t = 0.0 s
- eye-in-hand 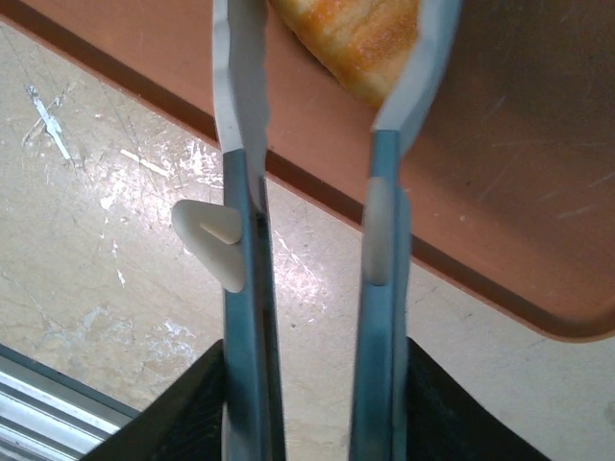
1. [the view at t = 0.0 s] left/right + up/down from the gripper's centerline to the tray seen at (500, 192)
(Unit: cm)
8.9cm to the right, then 0.6cm up
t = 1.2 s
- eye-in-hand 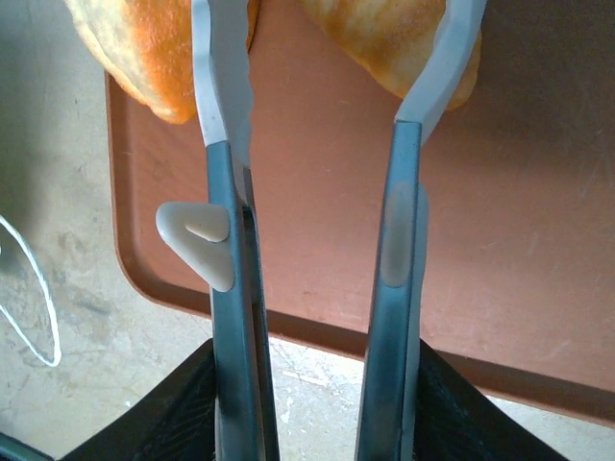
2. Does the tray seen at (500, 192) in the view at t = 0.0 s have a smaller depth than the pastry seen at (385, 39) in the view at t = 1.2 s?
No
